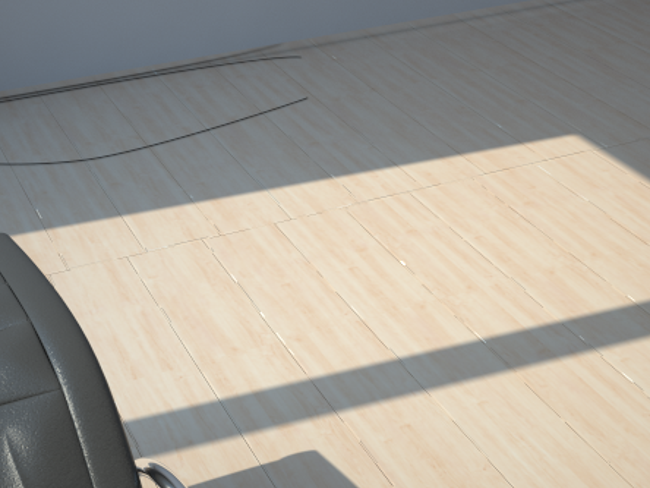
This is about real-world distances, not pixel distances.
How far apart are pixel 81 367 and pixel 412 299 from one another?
167 cm

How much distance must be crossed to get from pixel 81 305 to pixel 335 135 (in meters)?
1.45

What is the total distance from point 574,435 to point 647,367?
385mm

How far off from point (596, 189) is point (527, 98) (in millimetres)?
890

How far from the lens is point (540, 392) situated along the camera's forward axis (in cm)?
338

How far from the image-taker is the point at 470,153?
4786 mm

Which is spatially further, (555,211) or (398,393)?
(555,211)

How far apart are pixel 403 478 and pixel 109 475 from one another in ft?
3.43

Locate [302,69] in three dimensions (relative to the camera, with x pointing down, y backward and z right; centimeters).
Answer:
(-75, -567, -10)

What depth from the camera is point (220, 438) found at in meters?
3.28

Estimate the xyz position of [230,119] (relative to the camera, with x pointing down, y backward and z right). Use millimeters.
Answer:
(-491, -5191, -370)

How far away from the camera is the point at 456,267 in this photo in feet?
13.2

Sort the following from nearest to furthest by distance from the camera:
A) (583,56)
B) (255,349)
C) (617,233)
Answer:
(255,349) → (617,233) → (583,56)

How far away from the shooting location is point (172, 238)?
429 cm

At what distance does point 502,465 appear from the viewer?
311 centimetres

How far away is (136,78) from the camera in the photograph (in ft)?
18.5

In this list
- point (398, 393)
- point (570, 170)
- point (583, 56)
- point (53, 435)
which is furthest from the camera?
point (583, 56)

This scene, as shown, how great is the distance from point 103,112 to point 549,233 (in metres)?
2.04

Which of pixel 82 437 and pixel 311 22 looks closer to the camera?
pixel 82 437

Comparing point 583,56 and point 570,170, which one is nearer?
point 570,170

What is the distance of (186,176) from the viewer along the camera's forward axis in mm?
4718

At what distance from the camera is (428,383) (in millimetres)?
3449

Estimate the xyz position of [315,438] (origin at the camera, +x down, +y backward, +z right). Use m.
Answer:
(0.49, -3.26, -0.02)
